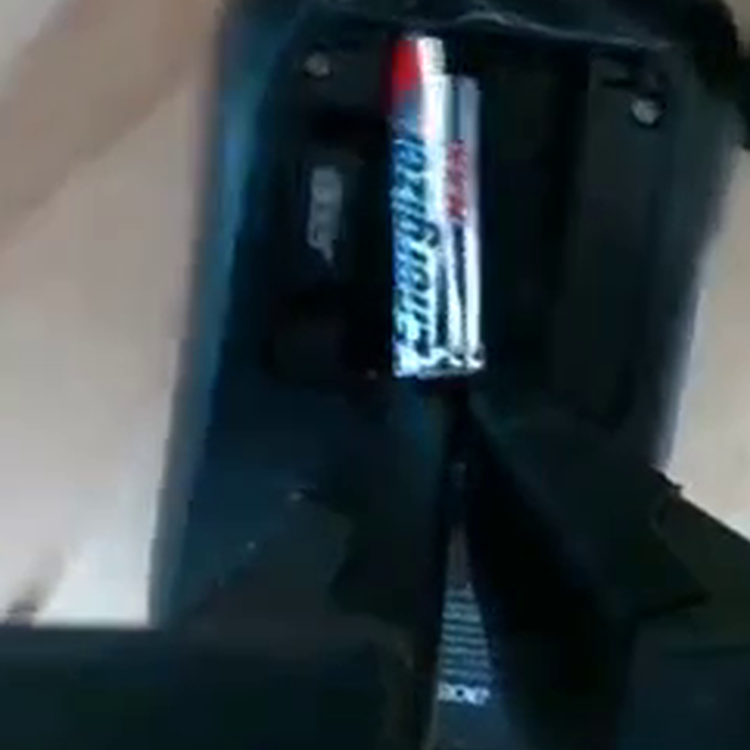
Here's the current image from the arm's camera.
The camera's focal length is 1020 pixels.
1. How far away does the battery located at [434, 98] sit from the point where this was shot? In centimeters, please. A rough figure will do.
10
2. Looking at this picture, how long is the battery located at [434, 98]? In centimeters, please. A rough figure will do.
3
